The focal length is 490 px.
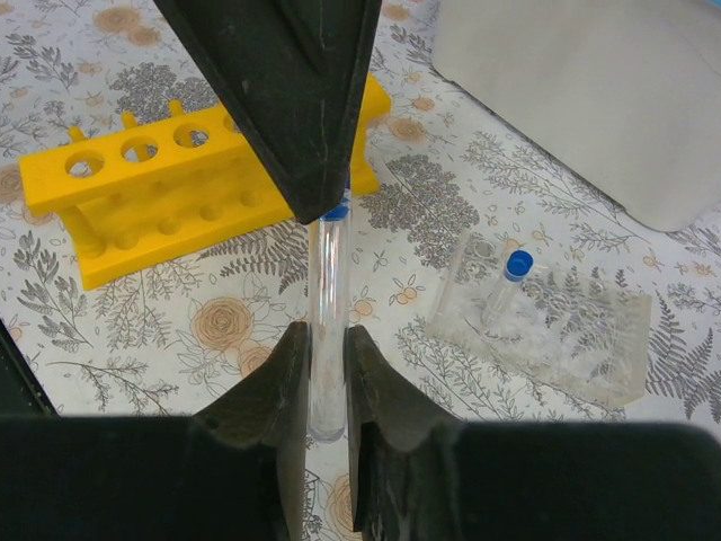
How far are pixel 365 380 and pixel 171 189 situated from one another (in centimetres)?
30.5

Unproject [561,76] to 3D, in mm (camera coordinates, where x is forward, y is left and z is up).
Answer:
(383, -153, 149)

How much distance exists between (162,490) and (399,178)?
394 millimetres

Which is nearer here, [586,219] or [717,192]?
[717,192]

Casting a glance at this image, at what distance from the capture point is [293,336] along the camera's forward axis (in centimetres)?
12.9

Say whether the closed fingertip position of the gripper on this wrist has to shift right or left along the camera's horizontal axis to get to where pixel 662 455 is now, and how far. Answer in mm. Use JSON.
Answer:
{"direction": "right", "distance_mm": 30}

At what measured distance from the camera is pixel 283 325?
1.096 feet

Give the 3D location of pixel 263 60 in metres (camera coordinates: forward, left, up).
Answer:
(0.112, 0.023, 0.049)

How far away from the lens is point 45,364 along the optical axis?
30.2cm

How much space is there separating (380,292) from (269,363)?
0.250 metres

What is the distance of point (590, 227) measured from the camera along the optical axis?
0.407 m

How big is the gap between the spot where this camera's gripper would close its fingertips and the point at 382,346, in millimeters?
190

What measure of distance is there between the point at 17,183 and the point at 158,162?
0.179 meters

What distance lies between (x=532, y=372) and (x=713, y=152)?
191 millimetres

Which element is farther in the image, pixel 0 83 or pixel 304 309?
pixel 0 83

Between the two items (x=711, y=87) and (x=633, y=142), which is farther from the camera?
(x=633, y=142)

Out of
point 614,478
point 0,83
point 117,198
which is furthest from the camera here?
point 0,83

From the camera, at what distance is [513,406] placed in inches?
12.73

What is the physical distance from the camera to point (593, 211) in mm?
415

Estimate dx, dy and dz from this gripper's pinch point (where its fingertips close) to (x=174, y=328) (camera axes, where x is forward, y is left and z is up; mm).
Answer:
(175, 118, -20)

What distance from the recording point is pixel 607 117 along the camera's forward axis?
0.376 metres

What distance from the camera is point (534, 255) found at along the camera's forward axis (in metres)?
0.386

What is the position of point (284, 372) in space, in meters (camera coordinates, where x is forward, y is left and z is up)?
(0.101, 0.016, -0.021)

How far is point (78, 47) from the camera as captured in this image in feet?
1.497

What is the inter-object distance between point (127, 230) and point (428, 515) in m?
0.348

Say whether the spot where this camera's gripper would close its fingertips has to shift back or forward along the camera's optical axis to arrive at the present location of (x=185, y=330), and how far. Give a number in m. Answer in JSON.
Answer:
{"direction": "forward", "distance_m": 0.176}

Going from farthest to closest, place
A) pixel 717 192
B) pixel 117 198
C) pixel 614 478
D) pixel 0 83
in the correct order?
pixel 0 83, pixel 717 192, pixel 117 198, pixel 614 478
